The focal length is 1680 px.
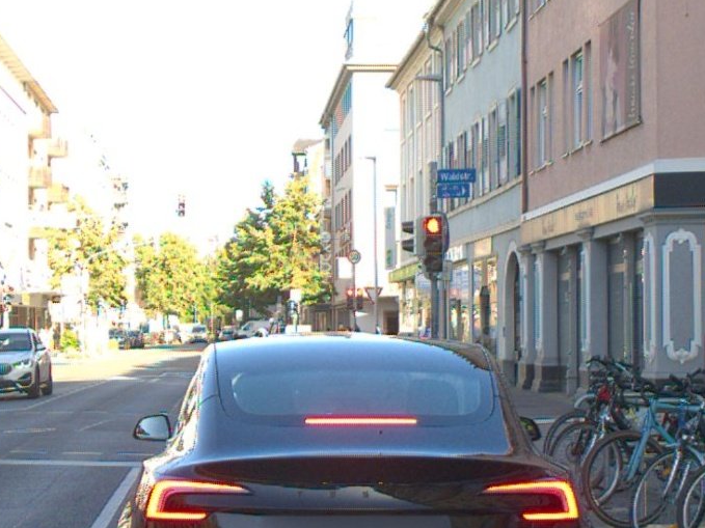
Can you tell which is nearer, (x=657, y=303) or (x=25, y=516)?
(x=25, y=516)

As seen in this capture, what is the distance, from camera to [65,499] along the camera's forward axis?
14626 mm

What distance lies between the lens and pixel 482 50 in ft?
154

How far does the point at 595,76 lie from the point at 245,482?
2762 cm

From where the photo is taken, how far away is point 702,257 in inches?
1077

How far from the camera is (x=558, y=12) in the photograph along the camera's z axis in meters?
36.1

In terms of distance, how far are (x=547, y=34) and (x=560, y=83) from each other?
73.9 inches

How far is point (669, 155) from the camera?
2762 cm

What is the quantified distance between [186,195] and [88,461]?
46.5 meters

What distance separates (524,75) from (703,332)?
13731 millimetres

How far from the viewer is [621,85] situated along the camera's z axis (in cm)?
3018

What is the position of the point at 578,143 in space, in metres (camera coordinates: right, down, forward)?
(4.65, -2.34, 34.64)

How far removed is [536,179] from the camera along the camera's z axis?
38.9 m

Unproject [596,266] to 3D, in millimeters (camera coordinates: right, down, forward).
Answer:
(4708, 44, 32611)

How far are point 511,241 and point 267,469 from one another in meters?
37.0

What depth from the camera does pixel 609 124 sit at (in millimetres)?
30952

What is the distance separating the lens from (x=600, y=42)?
32016 millimetres

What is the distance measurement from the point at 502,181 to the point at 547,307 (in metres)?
6.29

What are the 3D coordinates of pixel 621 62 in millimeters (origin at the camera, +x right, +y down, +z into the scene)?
(4803, -3414, 30216)
